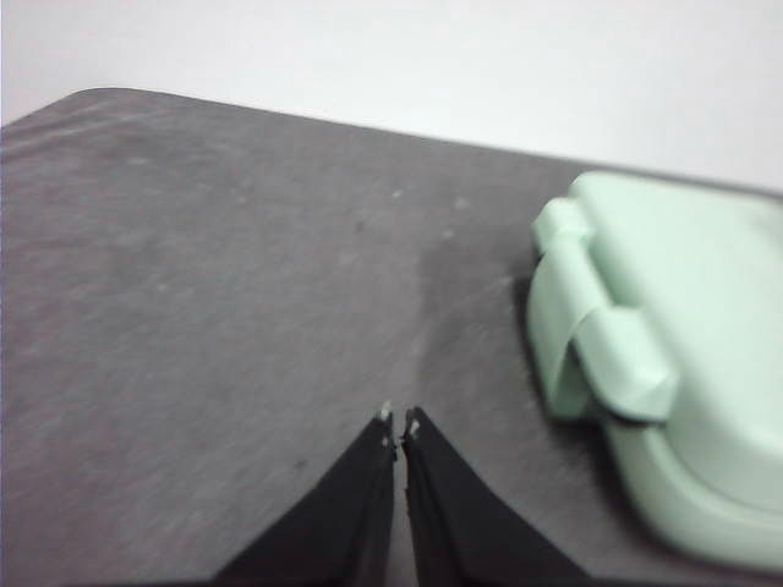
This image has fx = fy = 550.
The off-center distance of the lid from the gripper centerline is 125 mm to the right.
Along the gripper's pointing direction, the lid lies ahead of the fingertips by 154 mm.
